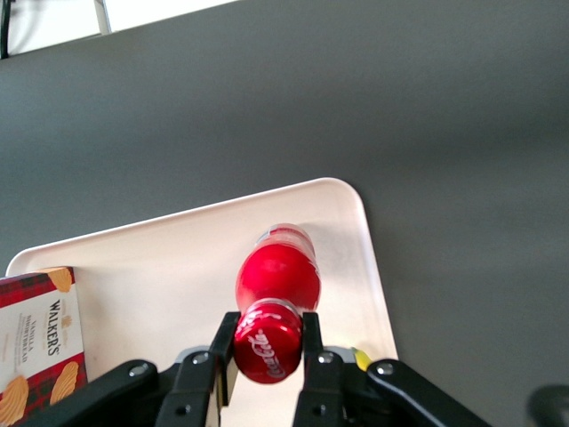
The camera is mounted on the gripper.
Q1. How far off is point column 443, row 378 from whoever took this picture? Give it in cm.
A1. Around 32.8 cm.

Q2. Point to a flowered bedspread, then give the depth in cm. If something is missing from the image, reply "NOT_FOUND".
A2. NOT_FOUND

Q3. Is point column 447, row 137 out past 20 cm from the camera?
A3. Yes.

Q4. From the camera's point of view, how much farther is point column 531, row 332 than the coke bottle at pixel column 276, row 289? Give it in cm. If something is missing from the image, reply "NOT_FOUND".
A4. Around 15.7 cm.

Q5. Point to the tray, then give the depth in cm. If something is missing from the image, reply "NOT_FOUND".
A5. column 160, row 267, 35.0 cm

